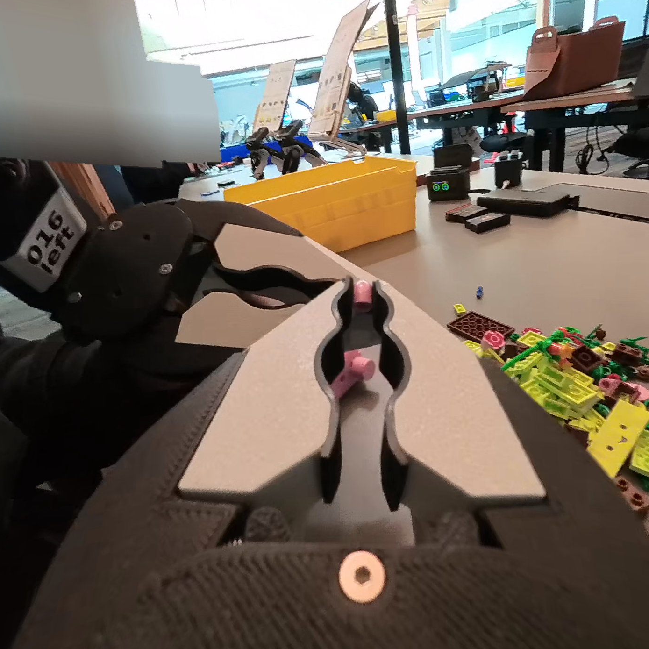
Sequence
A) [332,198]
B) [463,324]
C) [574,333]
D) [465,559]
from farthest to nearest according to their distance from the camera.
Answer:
[332,198], [463,324], [574,333], [465,559]

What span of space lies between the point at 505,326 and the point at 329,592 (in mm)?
300

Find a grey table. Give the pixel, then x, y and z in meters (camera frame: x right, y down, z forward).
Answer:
(595, 271), at (0.277, -0.054, 0.354)

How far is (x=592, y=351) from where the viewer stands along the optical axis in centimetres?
22.9

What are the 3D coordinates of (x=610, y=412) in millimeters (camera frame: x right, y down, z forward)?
(170, 52, 206)

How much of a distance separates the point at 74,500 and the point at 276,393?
0.283 meters

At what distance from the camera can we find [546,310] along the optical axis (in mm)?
318

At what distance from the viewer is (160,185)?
7.006ft

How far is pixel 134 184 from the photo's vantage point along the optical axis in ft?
6.880

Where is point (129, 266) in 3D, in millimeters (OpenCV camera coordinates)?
(-87, -27, 182)

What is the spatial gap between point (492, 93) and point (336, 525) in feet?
10.946

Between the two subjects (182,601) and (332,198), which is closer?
(182,601)

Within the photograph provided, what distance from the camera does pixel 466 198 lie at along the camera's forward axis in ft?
2.255

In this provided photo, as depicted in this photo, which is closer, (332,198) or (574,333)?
(574,333)

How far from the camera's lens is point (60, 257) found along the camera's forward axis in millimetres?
180

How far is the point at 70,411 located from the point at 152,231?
17.7cm

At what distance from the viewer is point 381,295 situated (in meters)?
0.119

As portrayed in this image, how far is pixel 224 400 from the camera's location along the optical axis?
8.5cm
